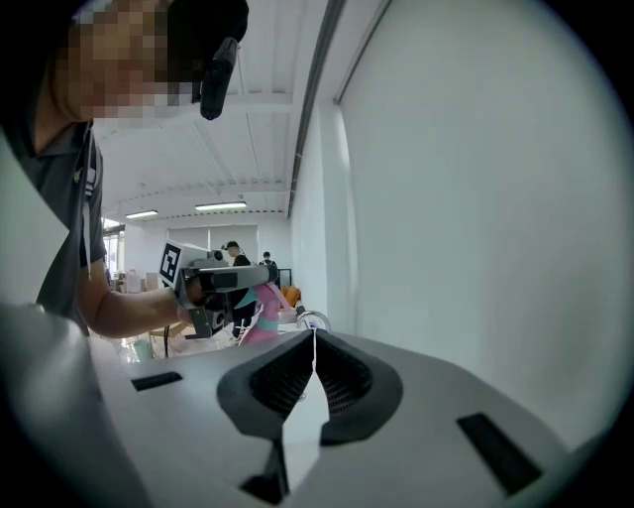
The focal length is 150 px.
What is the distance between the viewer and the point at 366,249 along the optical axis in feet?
2.469

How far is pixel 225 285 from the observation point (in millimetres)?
182

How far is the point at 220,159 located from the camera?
1.783 metres

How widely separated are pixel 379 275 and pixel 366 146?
658 millimetres

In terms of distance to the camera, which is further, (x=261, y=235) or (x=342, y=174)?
(x=261, y=235)

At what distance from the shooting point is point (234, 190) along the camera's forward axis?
252.3 centimetres

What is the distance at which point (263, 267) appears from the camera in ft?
0.653

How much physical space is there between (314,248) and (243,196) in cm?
278.4

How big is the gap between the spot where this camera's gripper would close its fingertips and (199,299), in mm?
180

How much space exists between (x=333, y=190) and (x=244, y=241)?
3.243 meters

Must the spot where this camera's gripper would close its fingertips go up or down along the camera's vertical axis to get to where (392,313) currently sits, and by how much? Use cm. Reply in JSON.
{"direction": "down", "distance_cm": 18.2}

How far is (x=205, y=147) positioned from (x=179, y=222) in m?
2.686

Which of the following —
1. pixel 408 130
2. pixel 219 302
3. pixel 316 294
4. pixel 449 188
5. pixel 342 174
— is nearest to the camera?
pixel 219 302

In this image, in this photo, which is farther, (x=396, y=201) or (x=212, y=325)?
(x=396, y=201)

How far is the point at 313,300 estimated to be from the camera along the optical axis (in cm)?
117.5

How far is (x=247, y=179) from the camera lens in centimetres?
246.1

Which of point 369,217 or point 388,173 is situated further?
point 369,217

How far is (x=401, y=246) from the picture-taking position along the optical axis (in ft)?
1.660

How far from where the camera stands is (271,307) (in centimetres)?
21.3

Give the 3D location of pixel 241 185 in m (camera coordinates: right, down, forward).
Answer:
(-1.465, -1.340, 2.543)

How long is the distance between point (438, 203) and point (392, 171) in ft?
0.830

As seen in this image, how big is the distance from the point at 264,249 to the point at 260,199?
1.163 meters

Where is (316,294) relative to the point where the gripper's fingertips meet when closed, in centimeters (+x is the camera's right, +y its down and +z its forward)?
(-0.1, 22.9, 95.0)

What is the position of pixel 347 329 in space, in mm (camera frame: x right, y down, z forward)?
(176, 447, 833)

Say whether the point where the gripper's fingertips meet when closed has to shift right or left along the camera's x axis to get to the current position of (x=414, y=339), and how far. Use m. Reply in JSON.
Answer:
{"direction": "right", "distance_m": 0.343}

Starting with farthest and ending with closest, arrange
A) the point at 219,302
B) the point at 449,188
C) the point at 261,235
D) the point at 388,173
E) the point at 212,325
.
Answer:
the point at 261,235 > the point at 388,173 > the point at 449,188 > the point at 219,302 > the point at 212,325

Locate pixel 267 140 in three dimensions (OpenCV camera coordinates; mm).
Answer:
(-639, -1472, 1602)
